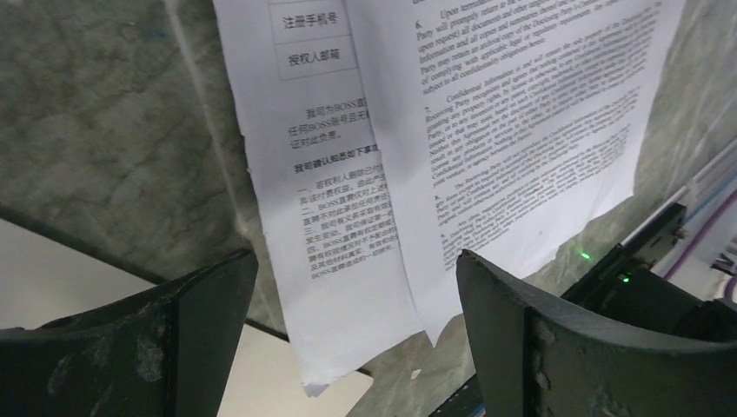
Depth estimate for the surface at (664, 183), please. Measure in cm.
I'd say 33 cm.
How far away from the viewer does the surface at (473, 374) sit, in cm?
About 32 cm from the camera.
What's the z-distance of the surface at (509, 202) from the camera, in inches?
Approximately 9 in.
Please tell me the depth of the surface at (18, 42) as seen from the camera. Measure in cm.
It's about 9 cm away.
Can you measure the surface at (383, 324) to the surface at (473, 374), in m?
The distance is about 0.15 m.
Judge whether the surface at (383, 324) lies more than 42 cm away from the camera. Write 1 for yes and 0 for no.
0
